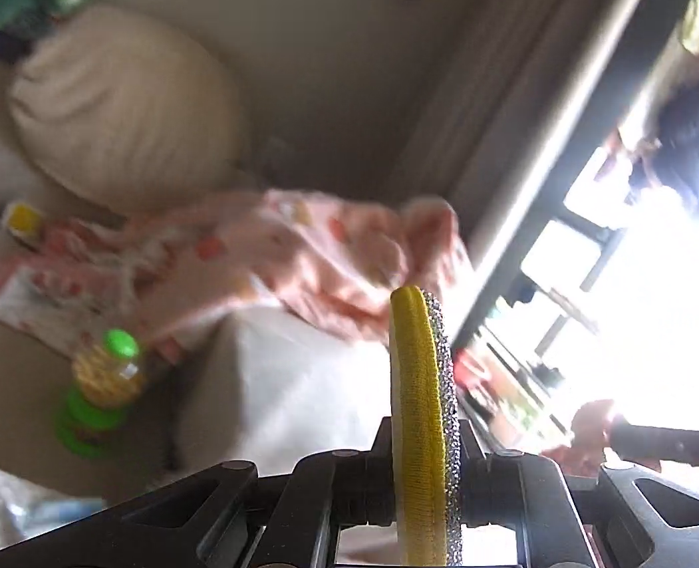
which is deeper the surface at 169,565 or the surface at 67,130 surface at 67,130
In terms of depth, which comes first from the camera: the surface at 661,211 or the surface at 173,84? surface at 173,84
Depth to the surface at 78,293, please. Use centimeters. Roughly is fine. 64
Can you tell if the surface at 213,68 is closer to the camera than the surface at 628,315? yes
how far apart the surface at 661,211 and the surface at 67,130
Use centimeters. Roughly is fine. 268
